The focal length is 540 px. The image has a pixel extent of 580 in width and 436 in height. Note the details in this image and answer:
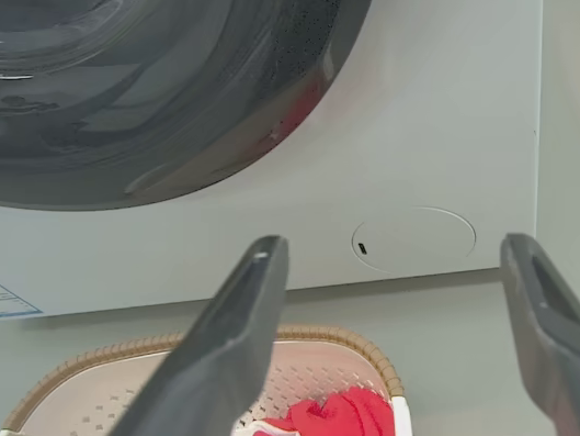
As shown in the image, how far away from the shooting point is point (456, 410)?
0.474 meters

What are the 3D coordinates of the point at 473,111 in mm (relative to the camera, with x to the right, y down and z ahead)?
(133, -79, 381)

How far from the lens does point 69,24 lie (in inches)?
14.73

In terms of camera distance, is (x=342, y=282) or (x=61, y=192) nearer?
(x=61, y=192)

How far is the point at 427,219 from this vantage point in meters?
0.479

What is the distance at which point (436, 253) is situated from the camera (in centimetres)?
51.8

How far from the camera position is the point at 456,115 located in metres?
0.386

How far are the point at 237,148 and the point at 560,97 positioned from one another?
515mm

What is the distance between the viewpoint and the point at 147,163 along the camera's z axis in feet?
1.328

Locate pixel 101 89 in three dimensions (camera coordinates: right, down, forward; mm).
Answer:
(-117, -81, 378)

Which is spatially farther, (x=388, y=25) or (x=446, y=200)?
(x=446, y=200)

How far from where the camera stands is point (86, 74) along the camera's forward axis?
377 millimetres

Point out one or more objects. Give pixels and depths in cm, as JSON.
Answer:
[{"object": "basket", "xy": [72, 414], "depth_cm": 45.6}]

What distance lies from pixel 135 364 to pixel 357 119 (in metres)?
0.265

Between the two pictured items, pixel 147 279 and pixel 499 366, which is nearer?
pixel 499 366

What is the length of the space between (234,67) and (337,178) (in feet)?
0.452

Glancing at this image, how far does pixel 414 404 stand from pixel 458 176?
22.2 cm

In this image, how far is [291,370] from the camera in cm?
41.7
